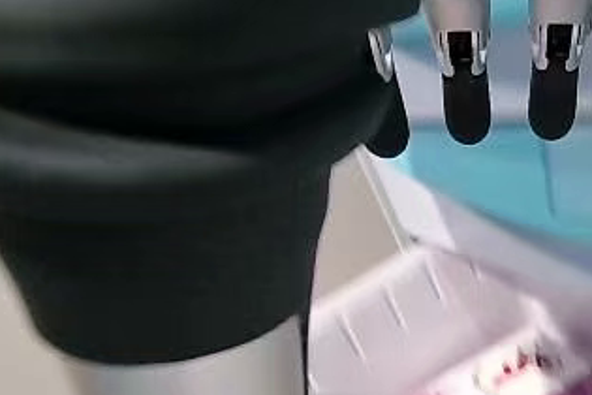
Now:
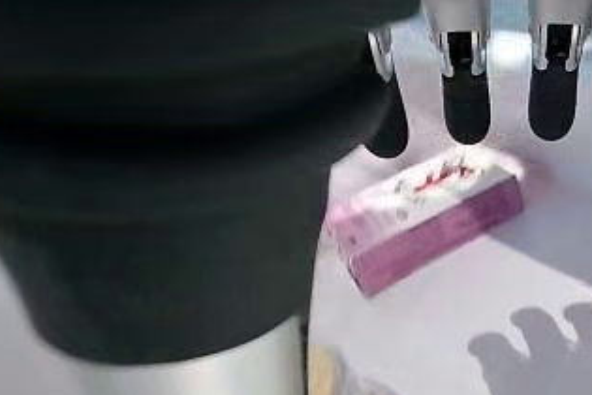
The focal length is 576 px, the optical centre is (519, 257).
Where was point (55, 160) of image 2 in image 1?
on the gripper
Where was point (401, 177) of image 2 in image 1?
[478, 364]
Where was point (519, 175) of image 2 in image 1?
out of view
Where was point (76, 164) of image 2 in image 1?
on the gripper
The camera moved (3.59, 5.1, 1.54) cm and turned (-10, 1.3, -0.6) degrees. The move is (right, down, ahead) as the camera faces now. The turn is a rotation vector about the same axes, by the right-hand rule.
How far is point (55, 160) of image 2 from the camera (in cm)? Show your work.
Match in image 1: it moves with the camera, so can't triangulate
Depth by eye: about 4.7 cm
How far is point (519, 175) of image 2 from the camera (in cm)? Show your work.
Match in image 1: out of view, so can't triangulate
Depth by eye: about 33.4 cm
